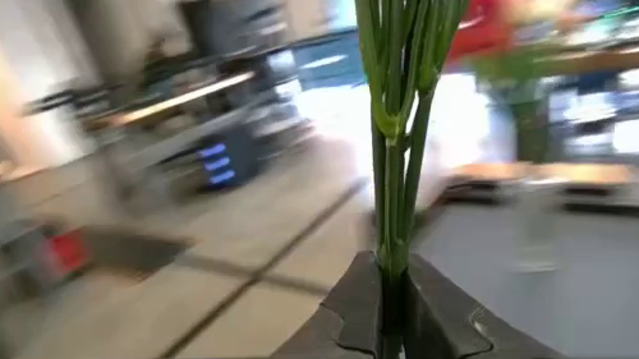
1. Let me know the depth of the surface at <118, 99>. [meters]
3.768
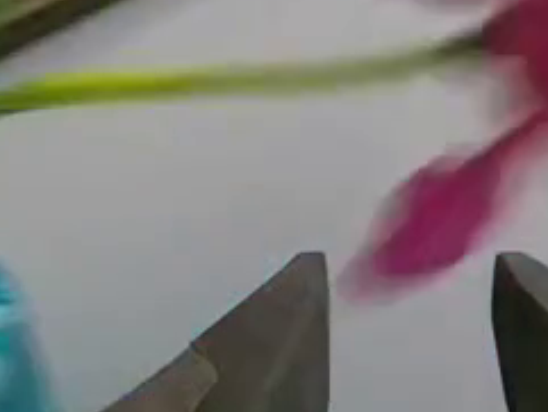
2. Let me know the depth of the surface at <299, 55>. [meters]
0.368
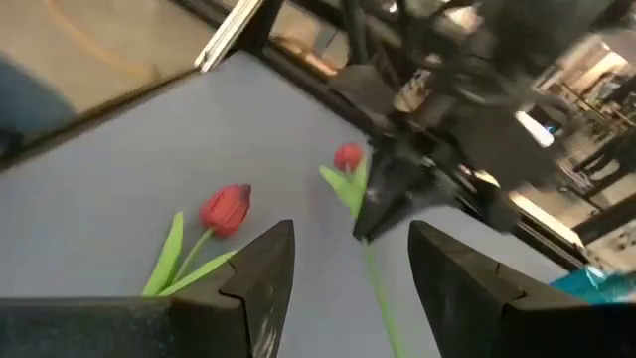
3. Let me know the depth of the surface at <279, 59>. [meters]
0.516
